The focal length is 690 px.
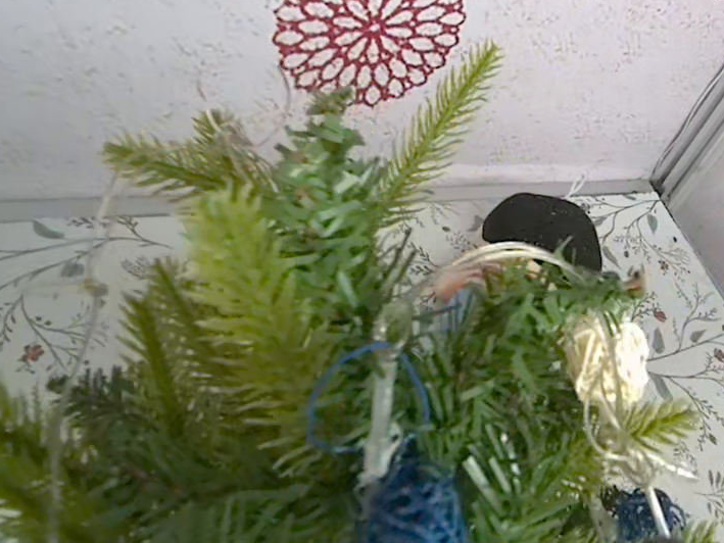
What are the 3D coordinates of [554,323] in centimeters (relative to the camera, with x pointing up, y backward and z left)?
(-1.2, -16.2, -4.6)

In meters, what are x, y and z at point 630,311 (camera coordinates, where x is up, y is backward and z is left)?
(-0.010, -0.169, -0.069)

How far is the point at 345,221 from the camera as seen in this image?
0.551 feet

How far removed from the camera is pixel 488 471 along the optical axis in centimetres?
18.7

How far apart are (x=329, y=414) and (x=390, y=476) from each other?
2.3cm

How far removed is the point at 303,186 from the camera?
0.550 ft

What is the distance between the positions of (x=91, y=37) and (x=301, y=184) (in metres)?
0.435

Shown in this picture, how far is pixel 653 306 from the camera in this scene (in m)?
0.676

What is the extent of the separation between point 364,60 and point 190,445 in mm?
437

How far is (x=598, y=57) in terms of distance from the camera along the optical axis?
63.5cm

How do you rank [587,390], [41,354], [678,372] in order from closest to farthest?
[587,390]
[41,354]
[678,372]

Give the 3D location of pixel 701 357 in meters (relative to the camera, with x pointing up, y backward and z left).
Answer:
(-0.084, -0.649, -0.340)

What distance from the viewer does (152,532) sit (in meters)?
0.208

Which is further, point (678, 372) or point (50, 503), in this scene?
point (678, 372)

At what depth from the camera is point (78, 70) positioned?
21.98 inches

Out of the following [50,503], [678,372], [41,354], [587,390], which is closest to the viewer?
[587,390]

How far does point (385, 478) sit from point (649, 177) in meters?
0.748

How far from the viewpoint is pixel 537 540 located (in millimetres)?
191

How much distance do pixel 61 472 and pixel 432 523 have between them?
4.23 inches

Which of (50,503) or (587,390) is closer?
(587,390)

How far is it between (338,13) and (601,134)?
338 mm

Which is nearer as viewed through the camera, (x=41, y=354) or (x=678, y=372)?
(x=41, y=354)

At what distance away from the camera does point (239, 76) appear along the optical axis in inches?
23.03
